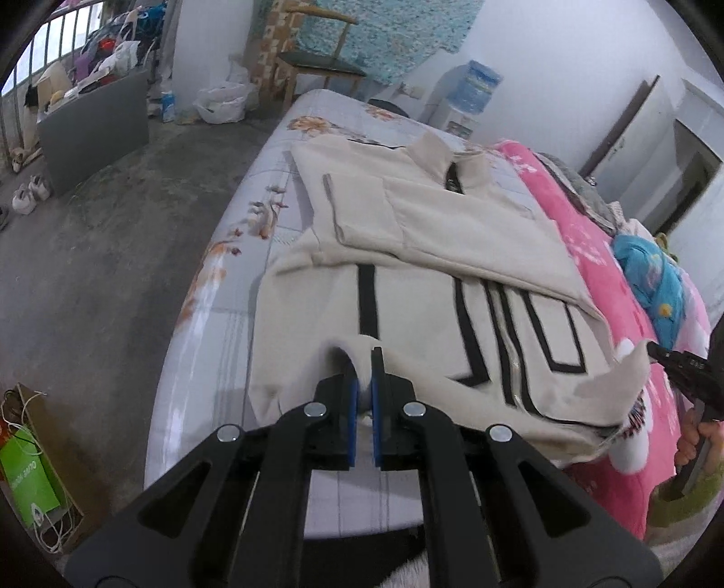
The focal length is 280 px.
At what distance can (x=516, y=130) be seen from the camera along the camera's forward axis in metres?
1.695

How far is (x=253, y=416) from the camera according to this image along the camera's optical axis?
0.155 metres

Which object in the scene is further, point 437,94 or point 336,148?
point 437,94

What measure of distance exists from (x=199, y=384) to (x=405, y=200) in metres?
0.273

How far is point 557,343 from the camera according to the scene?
0.912 feet

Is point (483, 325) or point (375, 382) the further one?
point (483, 325)

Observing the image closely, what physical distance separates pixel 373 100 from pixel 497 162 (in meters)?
1.246

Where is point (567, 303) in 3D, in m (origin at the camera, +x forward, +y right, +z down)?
(0.333, 0.302, 0.022)

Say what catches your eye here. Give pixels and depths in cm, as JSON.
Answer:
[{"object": "cream jacket", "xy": [452, 234], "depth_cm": 29.7}, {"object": "pale floral sheet", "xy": [253, 218], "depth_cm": 24.8}, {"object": "wooden chair", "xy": [316, 58], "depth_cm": 106.0}]

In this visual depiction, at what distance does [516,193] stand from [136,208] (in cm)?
117.1

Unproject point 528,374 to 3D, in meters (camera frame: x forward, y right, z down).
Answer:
(0.234, 0.164, 0.086)

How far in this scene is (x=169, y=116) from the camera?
1010 millimetres

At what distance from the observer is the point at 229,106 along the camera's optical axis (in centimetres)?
108.0

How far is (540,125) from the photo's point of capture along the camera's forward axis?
64.15 inches

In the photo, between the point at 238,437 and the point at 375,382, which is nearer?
the point at 238,437

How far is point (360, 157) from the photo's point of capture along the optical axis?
34.3cm

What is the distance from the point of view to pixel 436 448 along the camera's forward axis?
0.203 feet

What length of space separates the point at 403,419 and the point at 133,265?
891 millimetres
